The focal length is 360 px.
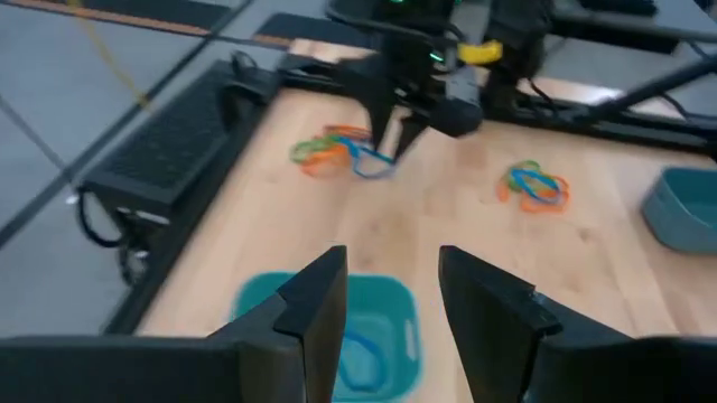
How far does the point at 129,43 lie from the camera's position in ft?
7.726

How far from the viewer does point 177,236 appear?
39.1 centimetres

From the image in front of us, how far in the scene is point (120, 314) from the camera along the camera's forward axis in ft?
1.073

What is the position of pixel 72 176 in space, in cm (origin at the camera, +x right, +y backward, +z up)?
(-126.8, -157.3, 12.6)

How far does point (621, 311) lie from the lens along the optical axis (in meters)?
0.389

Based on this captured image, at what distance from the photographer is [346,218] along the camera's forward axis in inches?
17.57

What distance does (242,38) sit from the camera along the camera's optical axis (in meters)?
2.465

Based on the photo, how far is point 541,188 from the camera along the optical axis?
0.503 m

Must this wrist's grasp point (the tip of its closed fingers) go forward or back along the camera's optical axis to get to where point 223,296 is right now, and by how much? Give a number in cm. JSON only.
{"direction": "forward", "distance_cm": 25.8}

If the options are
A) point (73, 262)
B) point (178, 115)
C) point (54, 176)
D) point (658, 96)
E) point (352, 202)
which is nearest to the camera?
point (352, 202)

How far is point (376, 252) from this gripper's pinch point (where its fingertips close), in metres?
0.309

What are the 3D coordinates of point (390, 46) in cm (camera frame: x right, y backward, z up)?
(2.9, -35.6, 15.6)

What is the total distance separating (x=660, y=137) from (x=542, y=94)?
0.196 m

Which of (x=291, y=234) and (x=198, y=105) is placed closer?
(x=291, y=234)

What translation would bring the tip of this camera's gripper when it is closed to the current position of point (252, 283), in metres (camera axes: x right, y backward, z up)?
(-0.106, -0.209, -0.050)

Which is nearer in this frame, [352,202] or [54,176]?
[352,202]

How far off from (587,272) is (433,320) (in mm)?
202

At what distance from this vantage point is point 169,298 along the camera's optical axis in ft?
1.185

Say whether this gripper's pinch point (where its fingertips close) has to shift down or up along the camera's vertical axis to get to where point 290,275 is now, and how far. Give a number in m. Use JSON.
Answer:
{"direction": "down", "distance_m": 0.044}

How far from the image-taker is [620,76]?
0.735m

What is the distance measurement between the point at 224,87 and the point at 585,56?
761 mm

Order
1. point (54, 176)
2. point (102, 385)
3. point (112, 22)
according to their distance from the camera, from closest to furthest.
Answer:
point (102, 385)
point (54, 176)
point (112, 22)

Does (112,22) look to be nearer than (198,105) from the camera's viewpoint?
No

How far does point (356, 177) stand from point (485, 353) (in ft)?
1.395

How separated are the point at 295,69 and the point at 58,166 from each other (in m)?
1.576

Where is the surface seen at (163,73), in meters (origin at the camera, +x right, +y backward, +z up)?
(-1.191, -2.160, 0.791)

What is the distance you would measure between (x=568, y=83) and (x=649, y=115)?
0.149 meters
